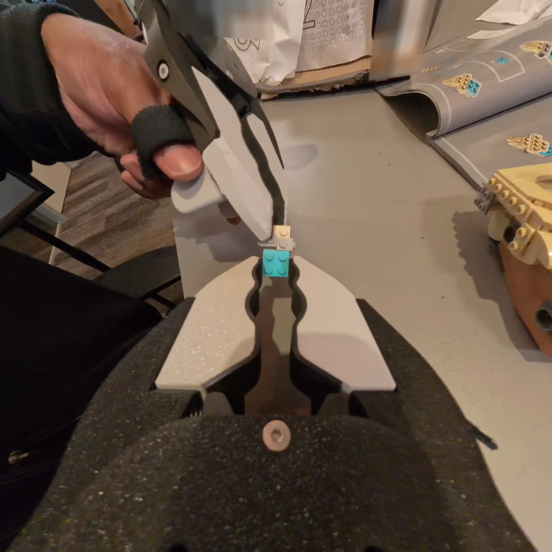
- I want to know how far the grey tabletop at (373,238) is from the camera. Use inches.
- 7.3 in.
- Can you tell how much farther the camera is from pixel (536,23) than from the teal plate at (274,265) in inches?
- The gap is 2.4 in.
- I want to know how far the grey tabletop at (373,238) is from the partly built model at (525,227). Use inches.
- About 3.4 in, straight-line.
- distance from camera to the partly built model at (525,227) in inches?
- Somewhere near 4.4 in.
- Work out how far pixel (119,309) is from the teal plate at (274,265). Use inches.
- ~8.2 in
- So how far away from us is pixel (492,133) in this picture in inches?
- Maybe 7.6 in.
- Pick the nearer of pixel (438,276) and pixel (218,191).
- Should be pixel (218,191).
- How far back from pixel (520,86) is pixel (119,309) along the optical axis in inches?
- Depth difference is 2.9 in.
